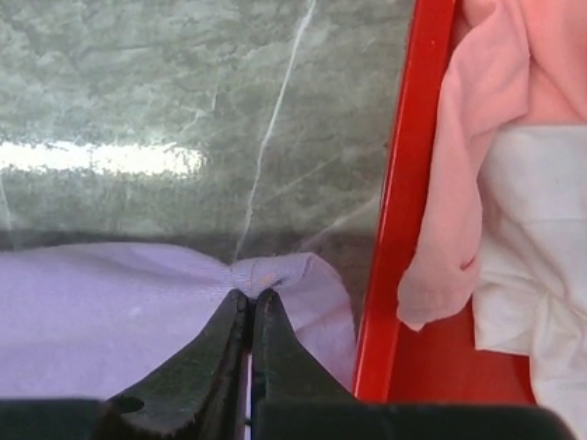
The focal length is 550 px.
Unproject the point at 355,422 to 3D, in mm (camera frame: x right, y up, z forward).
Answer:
(4, -12, 33)

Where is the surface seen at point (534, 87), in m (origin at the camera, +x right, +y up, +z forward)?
(0.094, 0.052, 0.219)

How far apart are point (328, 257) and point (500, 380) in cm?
10.9

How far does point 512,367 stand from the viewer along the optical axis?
0.929 feet

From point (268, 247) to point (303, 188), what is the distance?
0.115ft

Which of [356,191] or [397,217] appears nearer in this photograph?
[397,217]

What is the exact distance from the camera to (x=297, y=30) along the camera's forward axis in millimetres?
275

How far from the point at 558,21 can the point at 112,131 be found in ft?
0.68

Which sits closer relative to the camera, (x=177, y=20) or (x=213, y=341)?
(x=213, y=341)

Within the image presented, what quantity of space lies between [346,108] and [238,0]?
0.249 ft

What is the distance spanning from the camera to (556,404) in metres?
0.27

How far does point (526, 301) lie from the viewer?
265 millimetres

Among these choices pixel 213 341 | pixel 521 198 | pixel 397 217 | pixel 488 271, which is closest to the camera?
pixel 213 341

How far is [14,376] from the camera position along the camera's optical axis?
0.963 ft

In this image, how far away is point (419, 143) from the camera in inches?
8.02

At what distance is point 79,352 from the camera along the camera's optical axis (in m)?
0.29

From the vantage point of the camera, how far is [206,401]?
0.07 meters

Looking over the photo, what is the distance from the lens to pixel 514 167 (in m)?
0.24

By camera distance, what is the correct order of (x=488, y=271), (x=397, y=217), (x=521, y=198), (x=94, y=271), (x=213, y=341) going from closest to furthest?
(x=213, y=341) < (x=397, y=217) < (x=521, y=198) < (x=488, y=271) < (x=94, y=271)

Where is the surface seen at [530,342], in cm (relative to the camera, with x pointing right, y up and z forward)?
(11.5, -6.0, 27.0)

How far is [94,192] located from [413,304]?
178mm

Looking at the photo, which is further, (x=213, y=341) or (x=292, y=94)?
(x=292, y=94)
